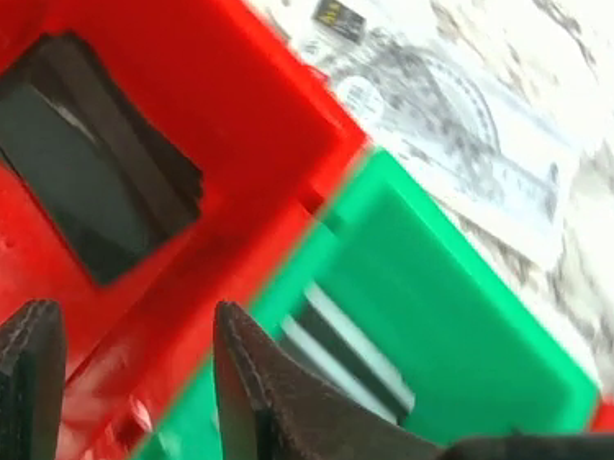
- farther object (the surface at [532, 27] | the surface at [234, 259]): the surface at [532, 27]
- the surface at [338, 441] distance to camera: 7.7 cm
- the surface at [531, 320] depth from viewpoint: 25.7 cm
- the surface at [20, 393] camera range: 9.7 cm
